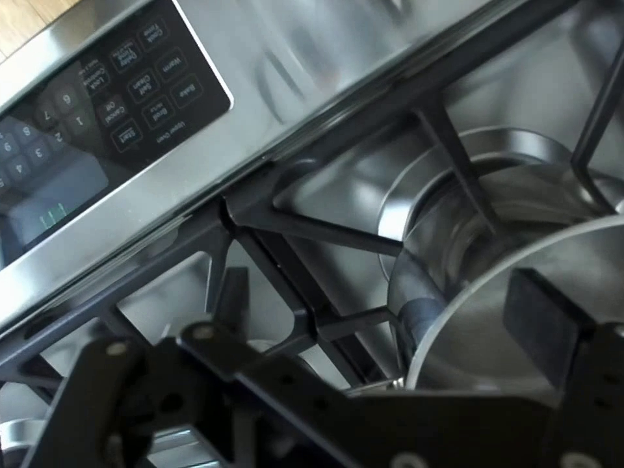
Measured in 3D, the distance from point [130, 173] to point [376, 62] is 164 millimetres.
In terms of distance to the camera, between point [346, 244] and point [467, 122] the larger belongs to point [467, 122].
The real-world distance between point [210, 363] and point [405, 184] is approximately 271 millimetres.
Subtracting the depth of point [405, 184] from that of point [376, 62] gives -89 millimetres.
